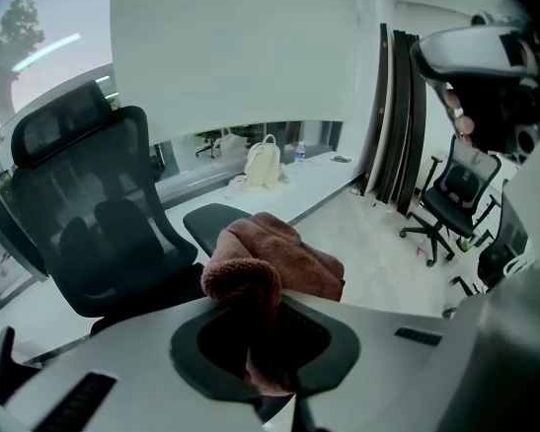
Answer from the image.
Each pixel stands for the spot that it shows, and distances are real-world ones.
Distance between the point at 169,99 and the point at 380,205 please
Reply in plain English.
The Euclidean distance from the point at 169,99 to the point at 380,205 measures 1.976 metres.
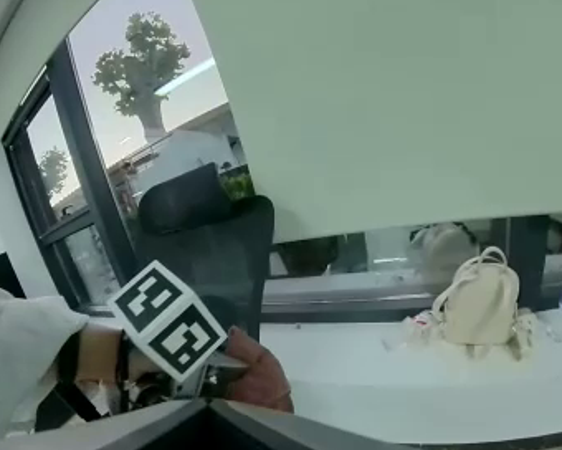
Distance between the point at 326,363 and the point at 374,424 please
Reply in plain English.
The Euclidean distance from the point at 326,363 to the point at 374,424 measures 0.235 metres.
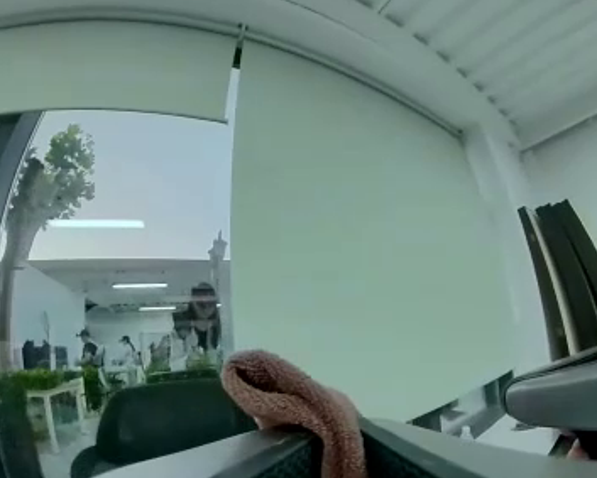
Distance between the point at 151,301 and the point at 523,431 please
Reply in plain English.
The Euclidean distance from the point at 151,301 to the point at 523,431 measures 1.944 metres.
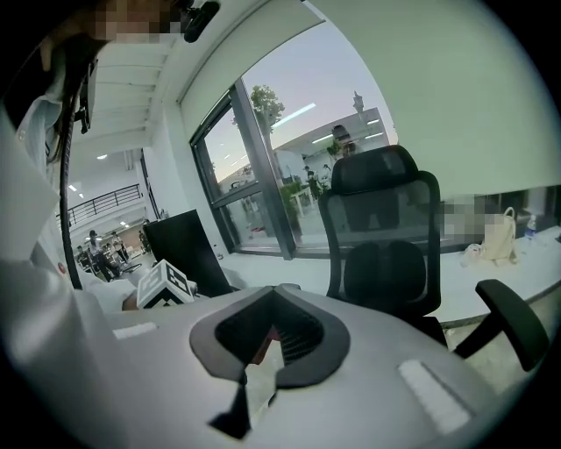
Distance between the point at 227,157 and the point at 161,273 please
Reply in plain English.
The Euclidean distance from the point at 227,157 to the point at 161,273 measures 1.303 metres.
